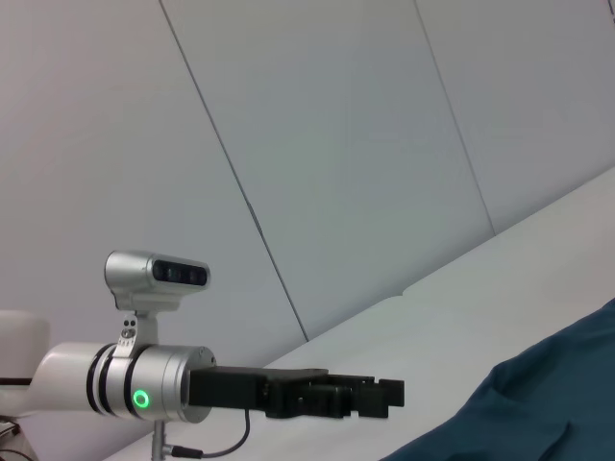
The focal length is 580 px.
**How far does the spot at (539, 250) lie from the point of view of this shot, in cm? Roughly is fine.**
It's about 84cm away.

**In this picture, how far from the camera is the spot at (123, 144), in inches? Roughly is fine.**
The depth is 31in.

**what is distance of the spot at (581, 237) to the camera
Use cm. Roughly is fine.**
Its depth is about 82cm.

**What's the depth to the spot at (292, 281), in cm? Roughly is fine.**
Maybe 89cm.

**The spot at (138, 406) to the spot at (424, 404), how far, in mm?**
They're about 287mm apart.

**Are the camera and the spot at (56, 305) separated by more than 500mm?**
Yes

